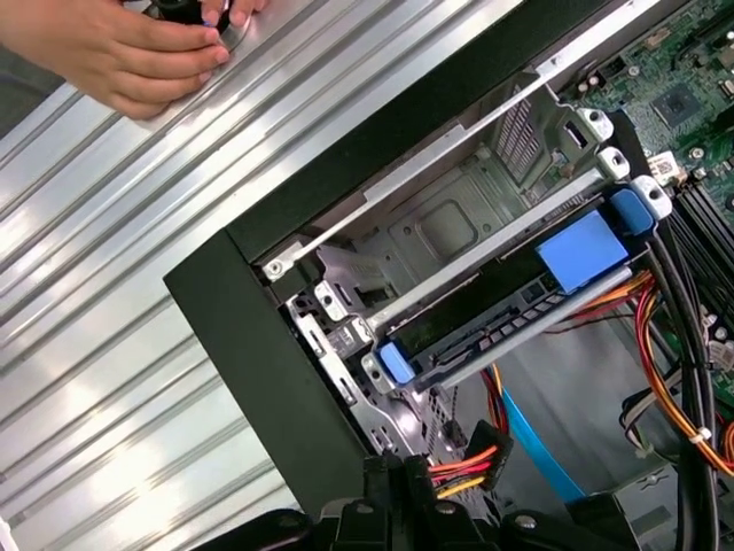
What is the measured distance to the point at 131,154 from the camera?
0.384m

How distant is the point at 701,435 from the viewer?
210mm

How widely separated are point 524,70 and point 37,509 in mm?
515

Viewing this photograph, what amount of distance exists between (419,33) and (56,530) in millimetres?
521

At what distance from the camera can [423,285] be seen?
0.184 meters

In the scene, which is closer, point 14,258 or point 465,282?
point 465,282

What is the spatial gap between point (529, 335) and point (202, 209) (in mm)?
289

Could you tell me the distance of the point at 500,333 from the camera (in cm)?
18.4

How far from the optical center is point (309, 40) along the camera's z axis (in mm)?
355

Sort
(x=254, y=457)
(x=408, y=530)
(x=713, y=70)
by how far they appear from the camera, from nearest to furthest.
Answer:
(x=408, y=530)
(x=713, y=70)
(x=254, y=457)

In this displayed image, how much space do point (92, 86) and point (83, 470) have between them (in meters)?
0.324

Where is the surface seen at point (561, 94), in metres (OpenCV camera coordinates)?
(0.130, -0.124, 0.301)

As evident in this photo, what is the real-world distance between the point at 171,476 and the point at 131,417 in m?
0.062

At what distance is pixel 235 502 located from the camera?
36.9cm

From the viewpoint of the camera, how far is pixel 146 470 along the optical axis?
1.263 ft

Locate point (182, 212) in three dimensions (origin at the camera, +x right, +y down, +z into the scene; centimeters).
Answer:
(-15.4, -5.6, 37.7)

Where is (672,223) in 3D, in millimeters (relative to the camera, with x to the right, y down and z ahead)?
(193, -36, 284)

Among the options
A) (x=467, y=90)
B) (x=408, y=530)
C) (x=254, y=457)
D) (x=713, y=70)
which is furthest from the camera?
(x=254, y=457)

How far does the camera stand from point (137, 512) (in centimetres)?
38.5

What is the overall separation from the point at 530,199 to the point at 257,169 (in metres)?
0.210

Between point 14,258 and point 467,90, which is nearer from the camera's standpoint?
point 467,90

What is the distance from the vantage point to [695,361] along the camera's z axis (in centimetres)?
23.3

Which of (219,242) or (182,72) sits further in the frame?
(182,72)
